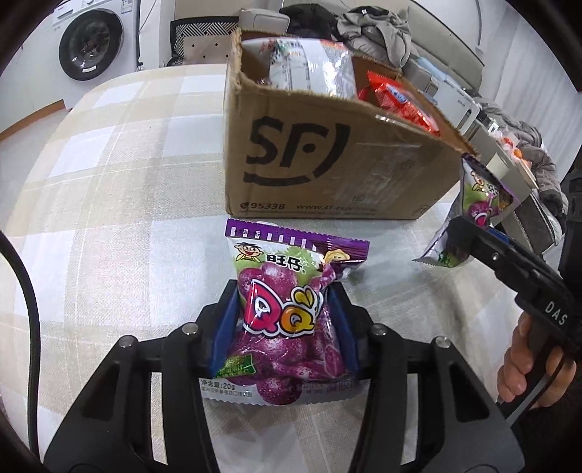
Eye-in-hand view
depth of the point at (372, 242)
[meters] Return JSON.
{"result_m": 0.201}

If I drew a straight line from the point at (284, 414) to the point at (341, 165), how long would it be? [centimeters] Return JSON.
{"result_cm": 17.1}

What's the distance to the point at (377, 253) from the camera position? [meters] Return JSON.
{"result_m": 0.195}

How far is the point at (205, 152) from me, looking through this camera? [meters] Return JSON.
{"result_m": 0.230}

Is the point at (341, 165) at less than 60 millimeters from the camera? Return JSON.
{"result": false}

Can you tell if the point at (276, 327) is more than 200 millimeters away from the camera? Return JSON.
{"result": false}

